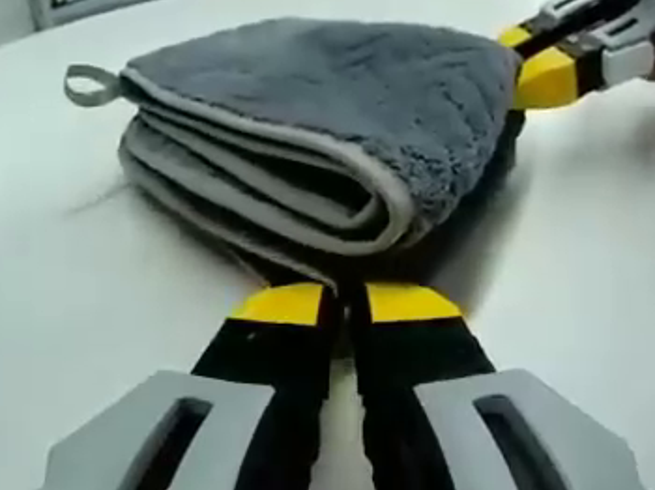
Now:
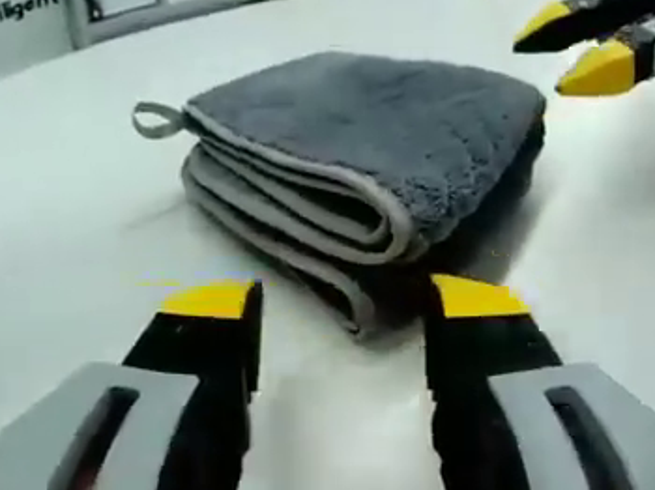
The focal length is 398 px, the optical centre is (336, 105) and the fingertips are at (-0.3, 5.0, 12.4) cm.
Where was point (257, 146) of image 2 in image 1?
[207, 109]
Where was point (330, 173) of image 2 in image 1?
[301, 139]
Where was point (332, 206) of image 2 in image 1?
[301, 182]
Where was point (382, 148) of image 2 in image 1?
[361, 113]
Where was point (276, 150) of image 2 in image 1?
[230, 113]
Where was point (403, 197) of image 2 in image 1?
[399, 169]
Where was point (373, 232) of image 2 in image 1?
[356, 215]
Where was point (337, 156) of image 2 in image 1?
[308, 119]
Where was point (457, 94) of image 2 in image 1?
[440, 55]
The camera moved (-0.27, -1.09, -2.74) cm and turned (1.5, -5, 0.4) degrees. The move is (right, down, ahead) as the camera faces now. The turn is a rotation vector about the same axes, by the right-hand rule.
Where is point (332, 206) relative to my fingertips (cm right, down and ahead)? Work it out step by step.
Same point in image 1: (301, 182)
Lens distortion: too large to triangulate
Depth by eye: about 15.2 cm
Right of the camera: about -0.2 cm
Down from the camera: about 4.0 cm
Offset = (right, down, depth) - fingertips = (-0.2, 4.0, 15.2) - (-0.3, 5.0, 12.4) = (0.1, -1.0, 2.8) cm
Between the fingers? no
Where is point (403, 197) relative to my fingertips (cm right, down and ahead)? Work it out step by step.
Same point in image 1: (399, 169)
Lens distortion: too large to triangulate
Depth by eye: about 13.0 cm
Right of the camera = (x - centre x) * depth / focal length = (403 - 336) * 13.0 / 398 = 2.2 cm
Down from the camera = (y - centre y) * depth / focal length = (197 - 105) * 13.0 / 398 = 3.0 cm
Offset = (right, down, depth) - fingertips = (2.2, 3.0, 13.0) - (-0.3, 5.0, 12.4) = (2.5, -2.0, 0.6) cm
Between the fingers? no
